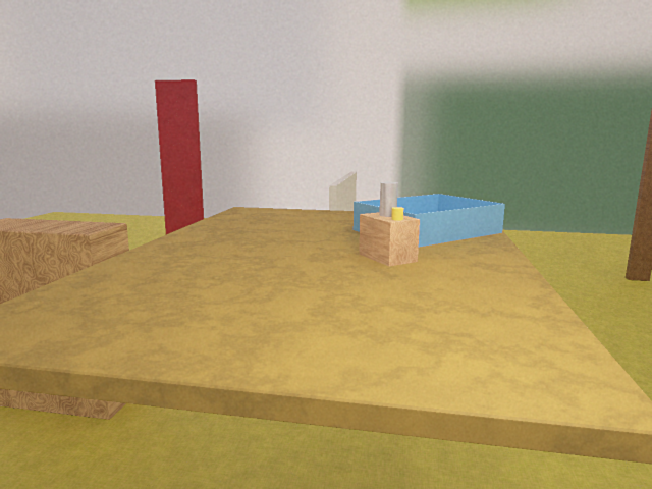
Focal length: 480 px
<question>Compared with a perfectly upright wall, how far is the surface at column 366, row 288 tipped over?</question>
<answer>90 deg.</answer>
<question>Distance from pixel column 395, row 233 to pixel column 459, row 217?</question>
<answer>0.267 m.</answer>
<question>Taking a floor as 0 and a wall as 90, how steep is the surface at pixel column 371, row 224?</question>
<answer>90 deg.</answer>
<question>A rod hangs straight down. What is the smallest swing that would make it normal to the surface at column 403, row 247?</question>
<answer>90 deg.</answer>
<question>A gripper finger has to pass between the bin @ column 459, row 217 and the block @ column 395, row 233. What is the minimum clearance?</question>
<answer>0.062 m.</answer>
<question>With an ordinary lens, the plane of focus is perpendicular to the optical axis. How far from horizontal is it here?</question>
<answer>77 deg.</answer>
